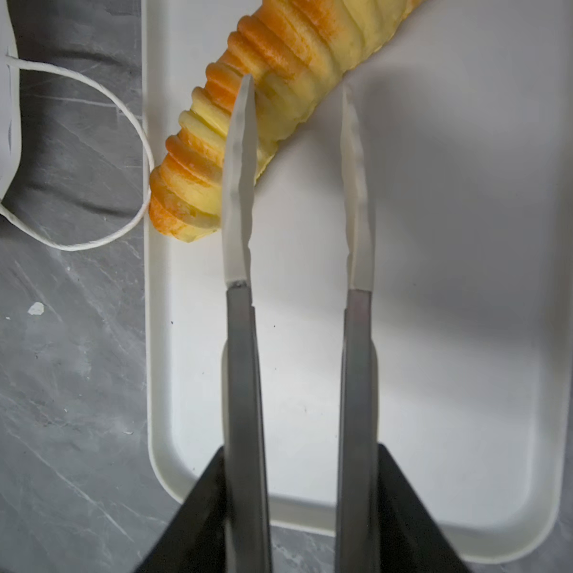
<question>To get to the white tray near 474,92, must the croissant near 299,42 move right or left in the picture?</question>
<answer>Right</answer>
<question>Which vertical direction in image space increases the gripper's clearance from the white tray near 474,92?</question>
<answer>Down</answer>
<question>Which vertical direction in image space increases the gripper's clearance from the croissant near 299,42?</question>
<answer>Down</answer>
